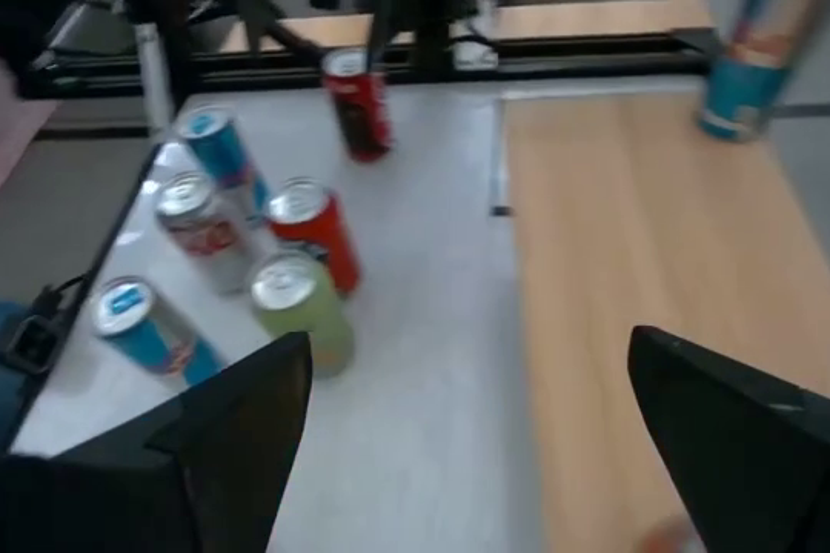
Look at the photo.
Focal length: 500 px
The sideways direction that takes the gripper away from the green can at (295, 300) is right.
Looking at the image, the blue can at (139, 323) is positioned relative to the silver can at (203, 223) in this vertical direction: down.
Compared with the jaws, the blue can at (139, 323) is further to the left in the image.
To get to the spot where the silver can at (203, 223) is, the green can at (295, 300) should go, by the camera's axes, 101 mm left, 65 mm up and 70 mm forward.
